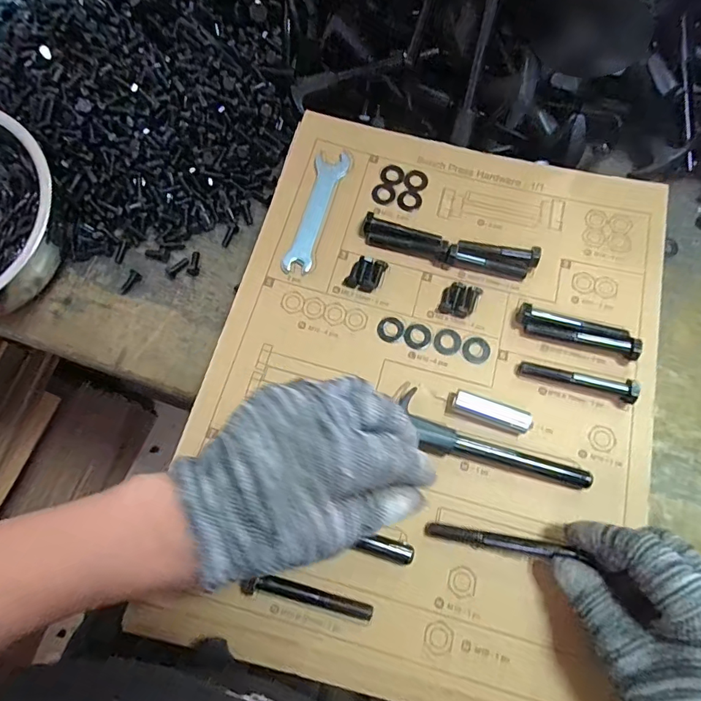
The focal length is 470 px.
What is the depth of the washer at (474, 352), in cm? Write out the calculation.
Edges: (461, 350), (490, 350)
Actual size across the line of sight ≈ 2.1 cm
Size in pixels = 490 − 461 = 29 px
Depth = focal length × actual size / size in pixels = 470 × 2.1 / 29 = 34.0 cm
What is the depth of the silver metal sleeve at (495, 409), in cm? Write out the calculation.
Edges: (449, 397), (531, 427)
Actual size across the line of sight ≈ 5.8 cm
Size in pixels = √((531 − 449)² + (427 − 397)²) = 87 px
Depth = focal length × actual size / size in pixels = 470 × 5.8 / 87 = 31.3 cm
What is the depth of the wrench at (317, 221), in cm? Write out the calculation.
Edges: (328, 161), (285, 274)
Actual size across the line of sight ≈ 9.4 cm
Size in pixels = √((328 − 285)² + (274 − 161)²) = 121 px
Depth = focal length × actual size / size in pixels = 470 × 9.4 / 121 = 36.5 cm
